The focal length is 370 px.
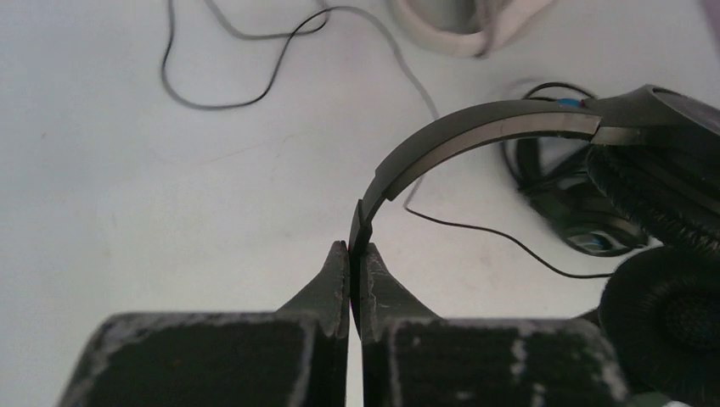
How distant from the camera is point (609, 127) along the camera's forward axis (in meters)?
0.109

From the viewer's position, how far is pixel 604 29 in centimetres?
55.0

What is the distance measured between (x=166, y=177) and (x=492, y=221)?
373 millimetres

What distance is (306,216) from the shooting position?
15.72 inches

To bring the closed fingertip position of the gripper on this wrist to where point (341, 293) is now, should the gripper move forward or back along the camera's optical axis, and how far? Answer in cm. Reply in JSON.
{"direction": "back", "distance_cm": 5.8}

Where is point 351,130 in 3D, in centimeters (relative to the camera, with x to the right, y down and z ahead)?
(-1.2, -8.7, 42.8)

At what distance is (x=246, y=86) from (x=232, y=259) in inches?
7.57

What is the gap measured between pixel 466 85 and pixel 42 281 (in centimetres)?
50.7

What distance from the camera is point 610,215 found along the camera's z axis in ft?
1.303

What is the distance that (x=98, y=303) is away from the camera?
1.115 ft

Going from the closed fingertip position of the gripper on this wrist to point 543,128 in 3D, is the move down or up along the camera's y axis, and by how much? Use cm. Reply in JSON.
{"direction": "up", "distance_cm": 4.1}

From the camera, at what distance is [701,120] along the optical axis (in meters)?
0.105

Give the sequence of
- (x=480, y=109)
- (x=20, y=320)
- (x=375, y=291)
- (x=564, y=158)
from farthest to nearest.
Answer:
(x=564, y=158) > (x=20, y=320) > (x=480, y=109) > (x=375, y=291)

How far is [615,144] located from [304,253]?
0.322 meters

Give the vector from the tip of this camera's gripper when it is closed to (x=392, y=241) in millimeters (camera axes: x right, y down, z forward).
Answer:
(37, 25, 269)

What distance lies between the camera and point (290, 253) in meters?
0.389

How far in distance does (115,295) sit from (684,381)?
414 millimetres

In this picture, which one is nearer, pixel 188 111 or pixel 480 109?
pixel 480 109

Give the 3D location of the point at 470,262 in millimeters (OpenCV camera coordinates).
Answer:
(130, 70, 438)

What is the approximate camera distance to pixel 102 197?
1.163ft

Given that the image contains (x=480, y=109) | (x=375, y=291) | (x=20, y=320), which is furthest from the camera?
(x=20, y=320)

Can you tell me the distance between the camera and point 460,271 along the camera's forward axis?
0.433 meters

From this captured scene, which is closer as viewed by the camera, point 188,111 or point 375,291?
point 375,291

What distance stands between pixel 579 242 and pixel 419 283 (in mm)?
199

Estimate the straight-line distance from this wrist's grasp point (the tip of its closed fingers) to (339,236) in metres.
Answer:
0.257

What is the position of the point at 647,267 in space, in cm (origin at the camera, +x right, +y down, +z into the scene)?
(12.5, 2.8, 15.9)

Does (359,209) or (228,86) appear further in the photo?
(228,86)
